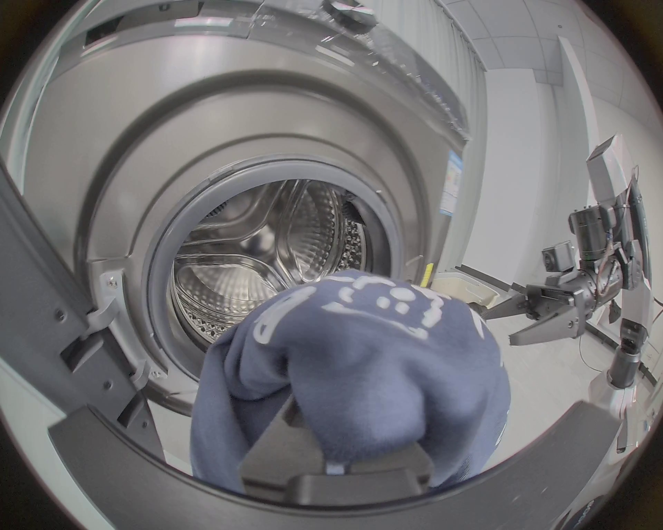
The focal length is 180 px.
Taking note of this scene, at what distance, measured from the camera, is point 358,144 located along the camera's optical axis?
0.162 metres

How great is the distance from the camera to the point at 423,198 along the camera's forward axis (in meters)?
0.236

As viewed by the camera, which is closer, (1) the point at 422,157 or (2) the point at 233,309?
(1) the point at 422,157

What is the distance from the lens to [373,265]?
286 millimetres

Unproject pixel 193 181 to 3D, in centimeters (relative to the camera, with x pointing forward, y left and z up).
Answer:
(10.4, 10.1, 6.0)

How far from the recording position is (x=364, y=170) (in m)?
0.177

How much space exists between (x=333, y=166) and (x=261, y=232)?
0.310 meters

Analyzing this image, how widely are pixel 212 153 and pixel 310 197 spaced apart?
38.6 cm

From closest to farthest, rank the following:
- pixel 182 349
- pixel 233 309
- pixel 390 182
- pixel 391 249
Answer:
pixel 182 349 → pixel 390 182 → pixel 391 249 → pixel 233 309

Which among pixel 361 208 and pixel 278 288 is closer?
pixel 361 208

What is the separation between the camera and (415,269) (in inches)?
11.73

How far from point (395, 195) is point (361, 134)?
8.8 centimetres

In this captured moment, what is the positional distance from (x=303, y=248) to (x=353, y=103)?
15.94 inches

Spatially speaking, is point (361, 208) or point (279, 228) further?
point (279, 228)

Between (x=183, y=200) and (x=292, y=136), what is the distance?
10.1 centimetres

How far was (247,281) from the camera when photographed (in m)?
0.450

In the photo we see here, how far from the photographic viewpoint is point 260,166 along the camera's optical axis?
0.122 m

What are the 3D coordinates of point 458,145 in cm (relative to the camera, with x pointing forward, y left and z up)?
(23.6, -22.2, 20.9)

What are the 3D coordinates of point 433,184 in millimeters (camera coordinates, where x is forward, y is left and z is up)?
(234, -154, 120)

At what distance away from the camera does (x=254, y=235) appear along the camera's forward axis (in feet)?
1.335

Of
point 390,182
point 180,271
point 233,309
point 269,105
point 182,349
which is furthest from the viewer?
point 233,309

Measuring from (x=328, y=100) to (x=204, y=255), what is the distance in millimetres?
407

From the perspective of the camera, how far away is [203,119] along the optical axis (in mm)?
90
